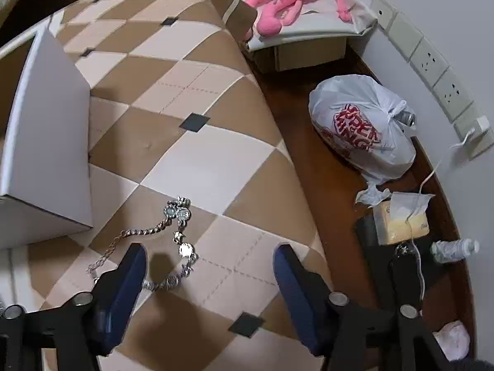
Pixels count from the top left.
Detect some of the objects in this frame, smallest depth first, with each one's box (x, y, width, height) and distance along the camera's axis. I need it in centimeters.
black object: [228, 312, 36, 26]; 11.4 cm
silver chain: [87, 197, 112, 95]; 13.9 cm
black object: [179, 113, 30, 19]; 15.6 cm
white plastic bag: [309, 74, 107, 110]; 42.9 cm
black object: [354, 211, 91, 100]; 44.4 cm

